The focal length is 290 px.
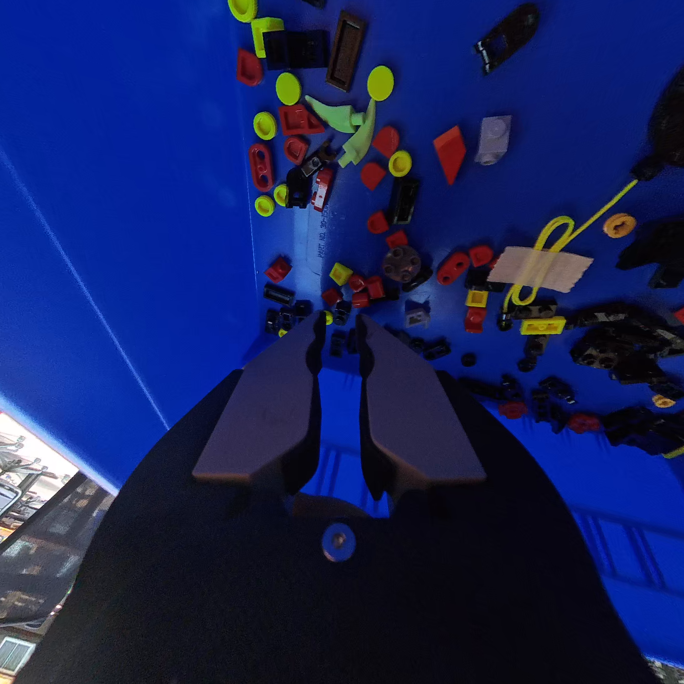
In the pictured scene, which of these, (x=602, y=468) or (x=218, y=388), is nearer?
(x=218, y=388)

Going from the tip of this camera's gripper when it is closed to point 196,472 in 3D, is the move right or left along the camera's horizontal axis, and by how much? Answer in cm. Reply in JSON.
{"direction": "left", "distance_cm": 3.3}

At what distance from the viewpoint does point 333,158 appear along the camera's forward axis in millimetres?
104

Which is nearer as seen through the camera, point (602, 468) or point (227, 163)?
point (227, 163)

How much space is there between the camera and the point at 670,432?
0.162 m

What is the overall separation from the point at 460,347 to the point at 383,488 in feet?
0.345

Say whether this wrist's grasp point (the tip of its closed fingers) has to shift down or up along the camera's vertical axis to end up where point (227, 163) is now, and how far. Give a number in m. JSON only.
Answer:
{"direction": "up", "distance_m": 0.050}

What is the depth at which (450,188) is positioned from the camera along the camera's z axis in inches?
4.17

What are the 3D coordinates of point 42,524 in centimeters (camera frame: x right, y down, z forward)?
(-74.3, 45.2, 71.1)

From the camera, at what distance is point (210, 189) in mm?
100

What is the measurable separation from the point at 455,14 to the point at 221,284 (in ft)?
0.374

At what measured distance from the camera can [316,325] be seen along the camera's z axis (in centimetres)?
11.9

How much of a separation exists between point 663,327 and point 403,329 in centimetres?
10.8

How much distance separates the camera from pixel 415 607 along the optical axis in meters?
0.043

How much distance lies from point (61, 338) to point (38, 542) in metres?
1.095

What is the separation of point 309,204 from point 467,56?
0.067 m

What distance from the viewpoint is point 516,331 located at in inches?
5.62

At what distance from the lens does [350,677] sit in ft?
0.122

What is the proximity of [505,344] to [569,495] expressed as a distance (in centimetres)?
9.3

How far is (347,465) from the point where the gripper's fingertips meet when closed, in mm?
82

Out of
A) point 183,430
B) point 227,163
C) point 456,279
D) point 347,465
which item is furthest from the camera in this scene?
point 347,465

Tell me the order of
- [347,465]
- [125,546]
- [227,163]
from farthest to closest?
[347,465] > [227,163] > [125,546]

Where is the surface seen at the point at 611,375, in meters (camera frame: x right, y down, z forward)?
(0.138, 0.017, 0.147)

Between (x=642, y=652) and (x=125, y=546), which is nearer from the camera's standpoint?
(x=125, y=546)

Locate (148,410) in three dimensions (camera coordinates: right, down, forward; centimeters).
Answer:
(-7.0, 2.5, 10.3)

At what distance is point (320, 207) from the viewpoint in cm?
11.4

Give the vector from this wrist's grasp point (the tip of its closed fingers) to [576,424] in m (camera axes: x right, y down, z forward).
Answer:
(0.143, 0.065, 0.022)
